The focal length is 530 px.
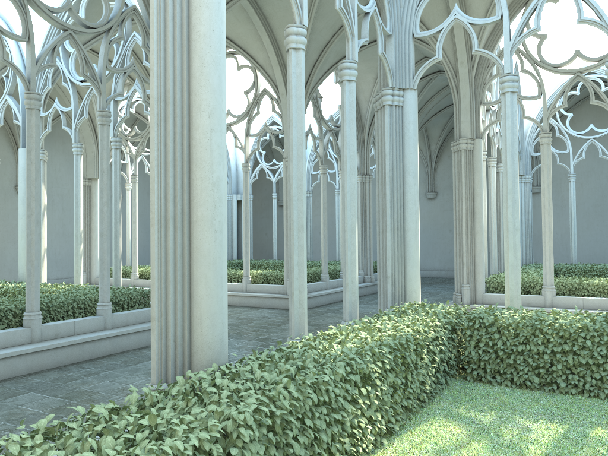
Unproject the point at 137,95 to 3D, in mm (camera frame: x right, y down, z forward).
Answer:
(-6483, -5166, 20496)

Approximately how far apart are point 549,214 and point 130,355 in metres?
8.74

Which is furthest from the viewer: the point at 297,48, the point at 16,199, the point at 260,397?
the point at 16,199

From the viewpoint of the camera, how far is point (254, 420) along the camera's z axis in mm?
2966

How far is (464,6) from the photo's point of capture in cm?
1124

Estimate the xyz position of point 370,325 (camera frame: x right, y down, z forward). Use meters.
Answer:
(0.75, 1.10, 5.94)

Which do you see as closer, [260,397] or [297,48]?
[260,397]

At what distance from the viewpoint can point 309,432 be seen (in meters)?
3.38

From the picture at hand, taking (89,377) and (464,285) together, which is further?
(464,285)

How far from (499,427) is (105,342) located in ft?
20.3

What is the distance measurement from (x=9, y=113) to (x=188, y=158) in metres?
19.4

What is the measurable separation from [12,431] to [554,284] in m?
10.4

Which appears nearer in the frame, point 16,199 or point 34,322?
point 34,322

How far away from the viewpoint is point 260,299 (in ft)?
47.4

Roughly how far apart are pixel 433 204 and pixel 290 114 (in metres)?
20.8

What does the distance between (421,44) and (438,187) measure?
10709 millimetres

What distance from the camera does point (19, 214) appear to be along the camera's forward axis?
40.8 ft

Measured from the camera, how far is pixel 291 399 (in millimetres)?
3255

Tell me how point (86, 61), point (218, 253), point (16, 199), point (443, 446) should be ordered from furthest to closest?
point (16, 199)
point (86, 61)
point (443, 446)
point (218, 253)

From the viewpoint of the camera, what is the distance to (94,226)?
18.4 m

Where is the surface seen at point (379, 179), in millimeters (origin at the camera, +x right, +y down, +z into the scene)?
(1165, -750, 8164)

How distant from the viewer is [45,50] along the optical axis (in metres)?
8.11

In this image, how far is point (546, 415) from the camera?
5.13 metres
